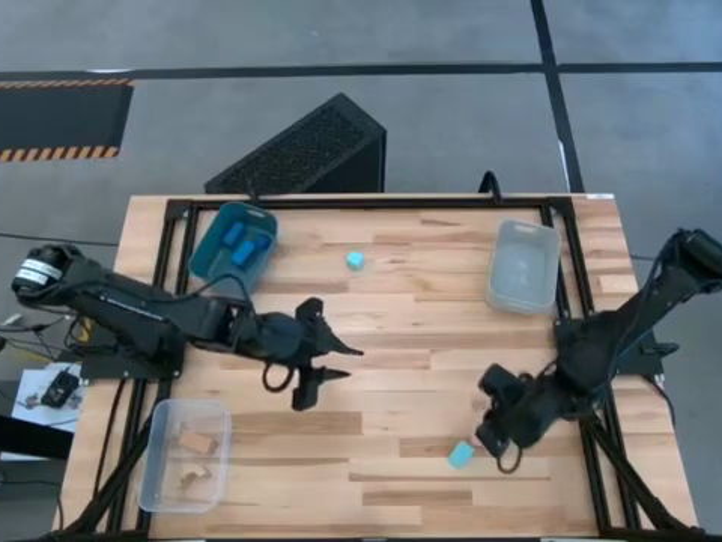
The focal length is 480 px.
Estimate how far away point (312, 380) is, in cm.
74.5
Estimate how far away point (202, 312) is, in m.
0.69
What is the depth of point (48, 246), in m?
0.70
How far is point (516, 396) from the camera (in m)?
0.79
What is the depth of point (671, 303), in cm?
65.9
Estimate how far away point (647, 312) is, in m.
0.67
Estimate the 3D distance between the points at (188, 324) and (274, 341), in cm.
12.9
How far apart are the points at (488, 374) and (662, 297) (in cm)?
29.2
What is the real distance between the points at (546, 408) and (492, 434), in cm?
12.1
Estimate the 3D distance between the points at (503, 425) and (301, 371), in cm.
34.8
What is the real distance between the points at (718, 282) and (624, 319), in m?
0.13
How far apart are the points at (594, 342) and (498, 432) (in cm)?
21.6
